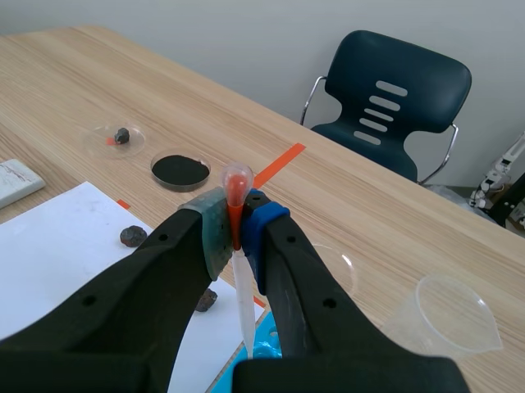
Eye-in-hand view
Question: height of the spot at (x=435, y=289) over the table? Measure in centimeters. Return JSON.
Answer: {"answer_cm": 8.4}

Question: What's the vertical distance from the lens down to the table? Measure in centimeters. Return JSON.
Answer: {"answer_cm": 33.5}

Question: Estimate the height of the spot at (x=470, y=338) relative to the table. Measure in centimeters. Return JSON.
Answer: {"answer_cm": 7.6}

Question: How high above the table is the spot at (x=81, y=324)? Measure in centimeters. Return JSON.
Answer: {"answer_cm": 27.2}

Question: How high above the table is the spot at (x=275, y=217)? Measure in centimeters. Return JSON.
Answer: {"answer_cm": 26.2}

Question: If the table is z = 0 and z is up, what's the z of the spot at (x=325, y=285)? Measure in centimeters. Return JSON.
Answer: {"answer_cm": 27.5}

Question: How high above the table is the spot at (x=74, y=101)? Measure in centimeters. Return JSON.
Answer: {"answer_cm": 0.0}

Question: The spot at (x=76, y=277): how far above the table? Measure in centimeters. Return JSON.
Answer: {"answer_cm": 0.0}

